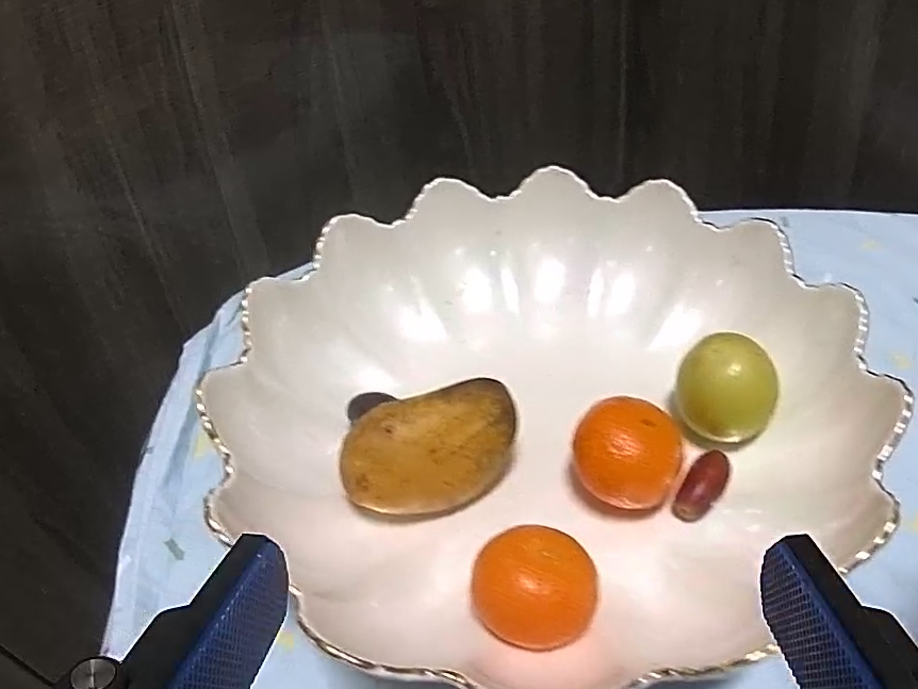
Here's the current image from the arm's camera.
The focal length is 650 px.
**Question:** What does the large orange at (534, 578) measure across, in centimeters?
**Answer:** 4.3 cm

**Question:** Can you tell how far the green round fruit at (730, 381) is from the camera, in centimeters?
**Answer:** 26.8 cm

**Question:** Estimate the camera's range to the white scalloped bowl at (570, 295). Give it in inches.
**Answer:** 14.0 in

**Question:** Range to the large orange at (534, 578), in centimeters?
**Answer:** 20.9 cm

